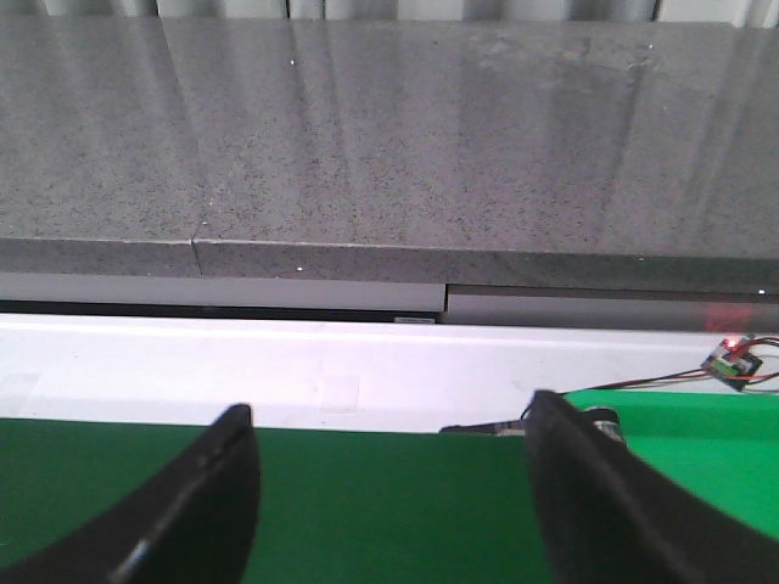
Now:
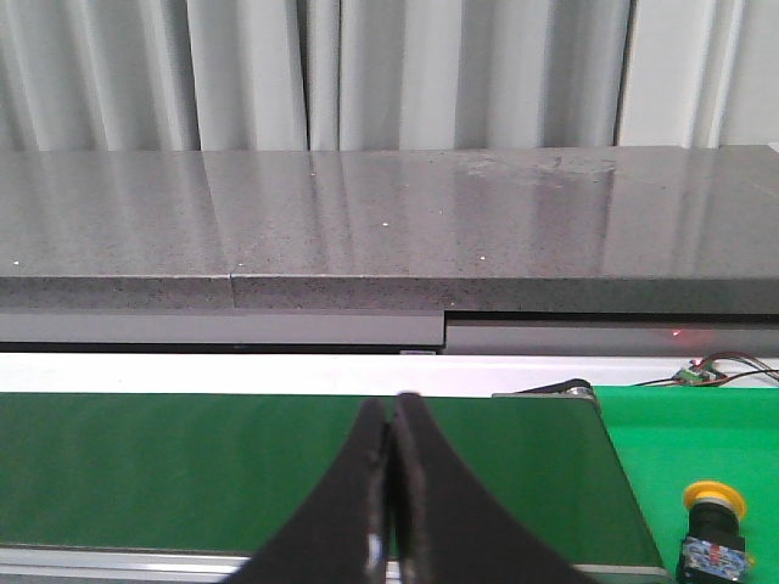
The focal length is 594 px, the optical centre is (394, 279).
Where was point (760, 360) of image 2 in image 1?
out of view
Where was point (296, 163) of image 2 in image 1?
[273, 41]
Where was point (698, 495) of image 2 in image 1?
hidden
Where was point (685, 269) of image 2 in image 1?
[737, 241]
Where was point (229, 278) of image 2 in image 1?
[191, 243]
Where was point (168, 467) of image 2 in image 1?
hidden
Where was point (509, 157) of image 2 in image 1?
[527, 37]
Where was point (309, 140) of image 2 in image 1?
[289, 2]
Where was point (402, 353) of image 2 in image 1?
[396, 321]
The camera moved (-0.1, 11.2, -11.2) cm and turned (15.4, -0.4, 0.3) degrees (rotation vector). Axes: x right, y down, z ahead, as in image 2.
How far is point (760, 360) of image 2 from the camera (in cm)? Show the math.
Same point in image 1: out of view, so can't triangulate
Depth by eye ≈ 60.6 cm
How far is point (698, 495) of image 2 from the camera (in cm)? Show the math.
Same point in image 1: hidden, so can't triangulate
Depth by eye ≈ 41.5 cm
